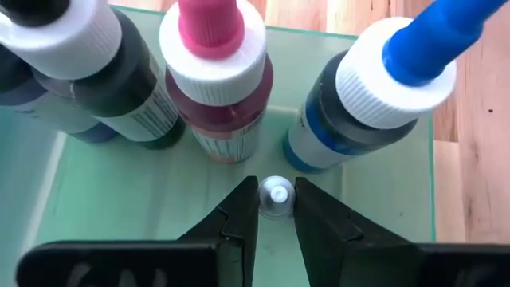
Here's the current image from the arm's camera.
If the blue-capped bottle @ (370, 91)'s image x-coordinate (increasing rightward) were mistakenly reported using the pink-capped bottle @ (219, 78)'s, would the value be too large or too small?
Too small.

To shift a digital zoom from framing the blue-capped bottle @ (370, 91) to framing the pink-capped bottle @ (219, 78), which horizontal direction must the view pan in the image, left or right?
Left.

